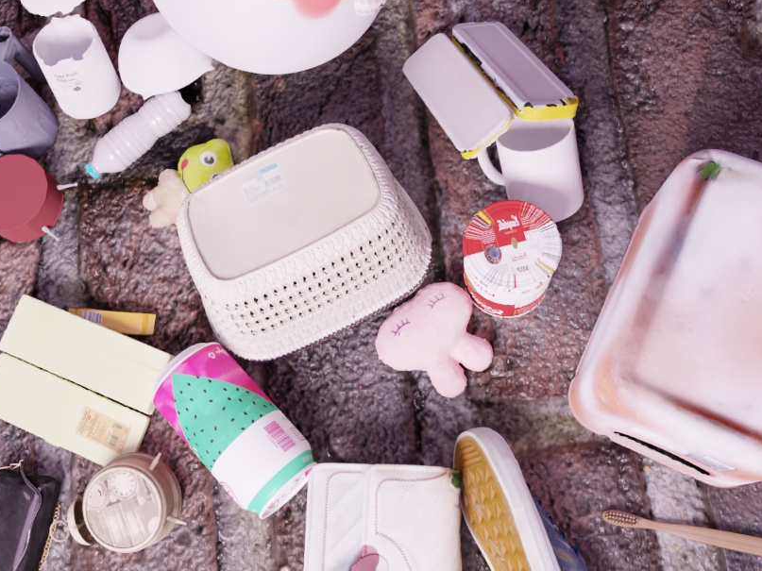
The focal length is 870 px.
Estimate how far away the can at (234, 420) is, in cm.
84.4
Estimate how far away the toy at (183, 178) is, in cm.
95.5
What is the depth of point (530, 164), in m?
0.832
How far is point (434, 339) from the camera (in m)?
0.831
